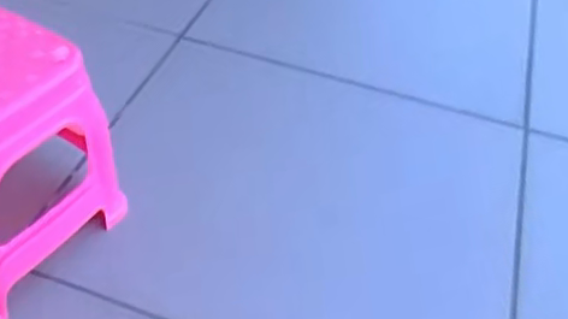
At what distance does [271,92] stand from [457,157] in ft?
0.988

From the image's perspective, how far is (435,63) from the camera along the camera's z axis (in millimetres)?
1435

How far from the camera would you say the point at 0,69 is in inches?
31.61

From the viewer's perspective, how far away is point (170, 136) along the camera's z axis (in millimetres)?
1211

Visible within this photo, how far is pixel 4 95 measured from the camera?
0.776 m

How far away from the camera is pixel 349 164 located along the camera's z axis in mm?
1212

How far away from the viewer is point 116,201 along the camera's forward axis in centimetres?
97.0

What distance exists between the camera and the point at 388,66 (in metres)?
1.382

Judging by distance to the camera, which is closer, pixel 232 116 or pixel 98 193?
pixel 98 193

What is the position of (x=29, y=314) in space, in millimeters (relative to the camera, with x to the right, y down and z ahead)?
(-290, 179, 881)

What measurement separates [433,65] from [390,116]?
0.692 feet

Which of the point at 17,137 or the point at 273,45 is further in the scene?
the point at 273,45

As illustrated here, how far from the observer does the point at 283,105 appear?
4.177ft

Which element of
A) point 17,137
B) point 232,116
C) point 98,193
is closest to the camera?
point 17,137

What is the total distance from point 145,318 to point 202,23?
24.23 inches

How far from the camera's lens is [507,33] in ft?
4.836

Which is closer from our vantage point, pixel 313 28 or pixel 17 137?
pixel 17 137

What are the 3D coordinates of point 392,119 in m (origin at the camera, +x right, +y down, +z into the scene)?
(0.167, -0.064, 1.272)

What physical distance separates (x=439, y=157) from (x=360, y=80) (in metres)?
0.197

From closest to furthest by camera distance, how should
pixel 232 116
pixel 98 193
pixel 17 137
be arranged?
pixel 17 137, pixel 98 193, pixel 232 116

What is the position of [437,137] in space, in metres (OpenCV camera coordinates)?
(0.228, -0.035, 1.243)

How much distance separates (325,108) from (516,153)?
0.285 metres

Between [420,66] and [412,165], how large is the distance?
0.284 meters
